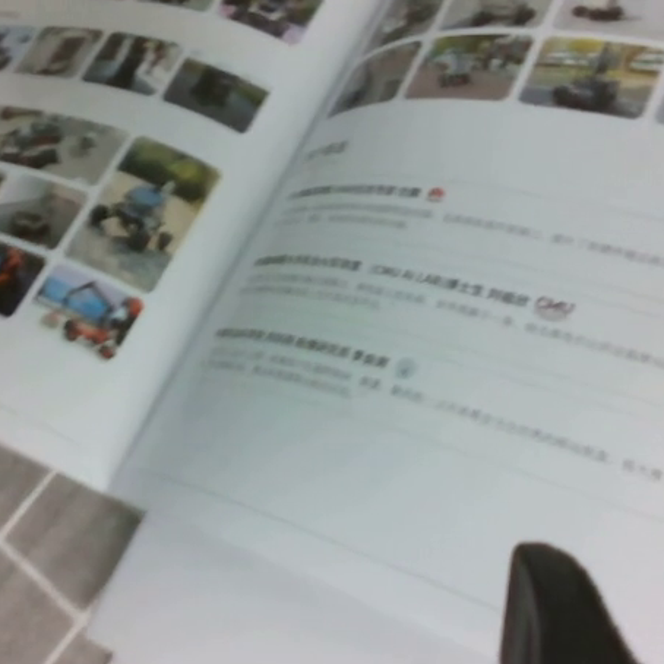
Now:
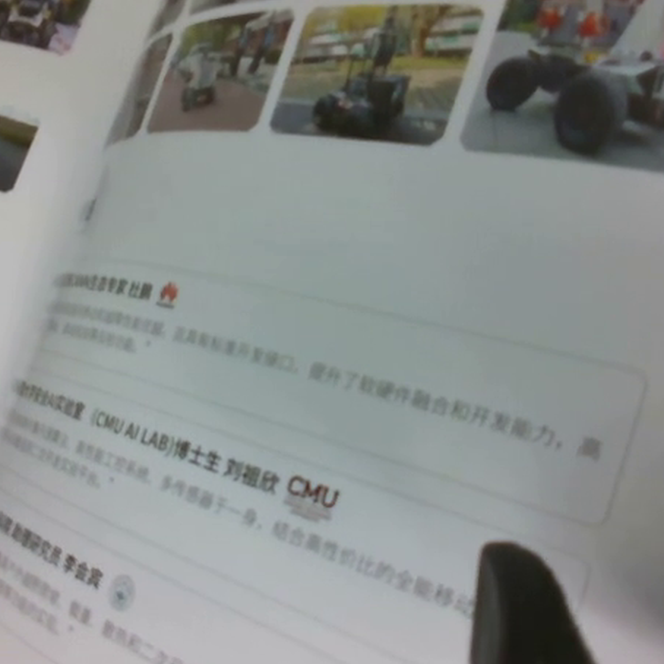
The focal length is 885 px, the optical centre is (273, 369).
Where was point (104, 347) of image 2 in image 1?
[374, 225]
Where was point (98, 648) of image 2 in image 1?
[386, 403]
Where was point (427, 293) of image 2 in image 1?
[635, 199]
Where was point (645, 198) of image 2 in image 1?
out of view
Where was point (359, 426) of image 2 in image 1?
[589, 270]
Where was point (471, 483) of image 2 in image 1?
out of view
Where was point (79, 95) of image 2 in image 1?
[309, 72]
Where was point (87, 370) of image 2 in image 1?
[358, 239]
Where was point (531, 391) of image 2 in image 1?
out of view
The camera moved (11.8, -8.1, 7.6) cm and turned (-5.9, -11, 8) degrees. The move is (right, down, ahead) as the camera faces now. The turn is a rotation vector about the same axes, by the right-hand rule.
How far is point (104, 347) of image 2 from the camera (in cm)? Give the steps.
Match in image 1: (374, 225)
Lens distortion: small
With the camera's turn undone = (374, 225) rotated by (5.9, 11, -8) degrees = (527, 96)
Parallax in x = 527 - 104 = 423 px
Pixels from centre = 527 - 273 = 254 px
Depth = (focal length * move right - pixels from centre * move ahead) / parallax = (885 * 11.8 - 254 * 7.6) / 423 = (10443 - 1930.4) / 423 = 8512.6 / 423 = 20.1 cm
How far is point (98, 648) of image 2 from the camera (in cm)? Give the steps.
Match in image 1: (386, 403)
Lens distortion: small
With the camera's turn undone = (386, 403) rotated by (5.9, 11, -8) degrees = (563, 282)
Parallax in x = 563 - 98 = 465 px
Pixels from centre = 563 - 273 = 290 px
Depth = (focal length * move right - pixels from centre * move ahead) / parallax = (885 * 11.8 - 290 * 7.6) / 465 = (10443 - 2204) / 465 = 8239 / 465 = 17.7 cm
